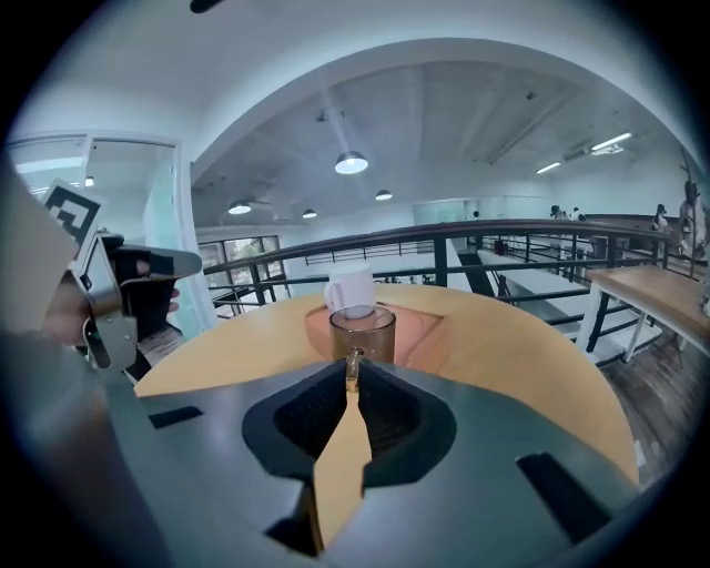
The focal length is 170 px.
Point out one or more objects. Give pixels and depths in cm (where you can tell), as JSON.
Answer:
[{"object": "cup", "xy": [363, 332]}, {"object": "white mug", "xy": [353, 292], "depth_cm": 28.4}, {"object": "tray", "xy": [432, 330], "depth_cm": 21.5}]

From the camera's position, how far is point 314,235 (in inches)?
261.42

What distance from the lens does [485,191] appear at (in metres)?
4.416

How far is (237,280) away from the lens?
15.782ft

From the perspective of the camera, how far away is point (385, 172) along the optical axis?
15.977 ft

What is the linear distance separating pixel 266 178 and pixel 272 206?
34.66 inches

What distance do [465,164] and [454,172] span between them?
440 millimetres

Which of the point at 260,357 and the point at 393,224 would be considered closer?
the point at 260,357

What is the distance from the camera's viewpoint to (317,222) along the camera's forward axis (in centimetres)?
661.1

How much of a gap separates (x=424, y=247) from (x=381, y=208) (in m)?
2.136

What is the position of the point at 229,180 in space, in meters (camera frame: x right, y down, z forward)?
(-3.143, -2.499, 3.211)

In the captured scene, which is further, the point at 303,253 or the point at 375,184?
the point at 375,184

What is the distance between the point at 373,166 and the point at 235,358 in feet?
18.432

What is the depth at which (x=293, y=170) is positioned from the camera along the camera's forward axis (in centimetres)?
392.1

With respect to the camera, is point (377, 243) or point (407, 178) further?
point (407, 178)

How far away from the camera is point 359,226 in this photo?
20.001 feet

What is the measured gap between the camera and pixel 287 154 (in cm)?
318.3

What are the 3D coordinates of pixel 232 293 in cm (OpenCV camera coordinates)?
(-363.1, 37.8, 429.5)
